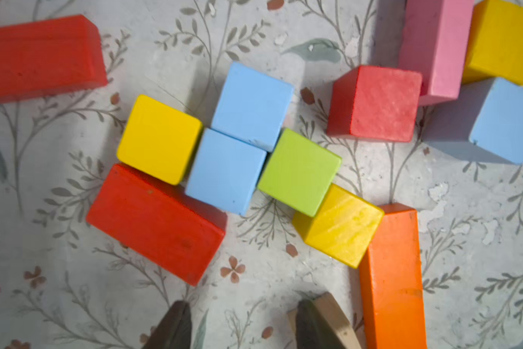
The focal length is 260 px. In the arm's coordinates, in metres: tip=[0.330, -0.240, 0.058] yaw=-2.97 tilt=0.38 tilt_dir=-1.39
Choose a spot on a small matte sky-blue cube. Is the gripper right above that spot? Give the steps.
Small matte sky-blue cube: at (255, 99)
Spot straight below the gripper: (249, 258)
Gap right in the image ≈ 0.002 m
Gap up in the image ≈ 0.078 m
Image right, in the arm's axes = (cos(yaw), sin(yaw)) = (cos(-2.97), sin(-2.97)) = (-0.985, -0.171)
Image up, in the arm's axes = (-sin(yaw), cos(yaw)) = (0.171, -0.985)
Move = gap right * image right + gap up * image up = 0.002 * (-0.985, -0.171) + 0.078 * (0.171, -0.985) = (0.011, -0.077) m
Goal = tip + move = (0.330, -0.240) + (0.011, -0.077) = (0.341, -0.317) m
Length of the move = sqrt(0.011^2 + (-0.077)^2) = 0.078 m
Lined up (within 0.02 m)? 0.078 >= 0.02, so no
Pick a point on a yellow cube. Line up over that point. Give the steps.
Yellow cube: at (507, 28)
Spot straight below the gripper: (249, 258)
Gap right in the image ≈ 0.116 m
Gap up in the image ≈ 0.107 m
Image right, in the arm's axes = (cos(yaw), sin(yaw)) = (cos(-2.97), sin(-2.97)) = (-0.985, -0.171)
Image up, in the arm's axes = (-sin(yaw), cos(yaw)) = (0.171, -0.985)
Move = gap right * image right + gap up * image up = 0.116 * (-0.985, -0.171) + 0.107 * (0.171, -0.985) = (-0.096, -0.125) m
Goal = tip + move = (0.330, -0.240) + (-0.096, -0.125) = (0.234, -0.365) m
Length of the move = sqrt((-0.096)^2 + (-0.125)^2) = 0.158 m
Already lined up (within 0.02 m)? 0.158 >= 0.02, so no
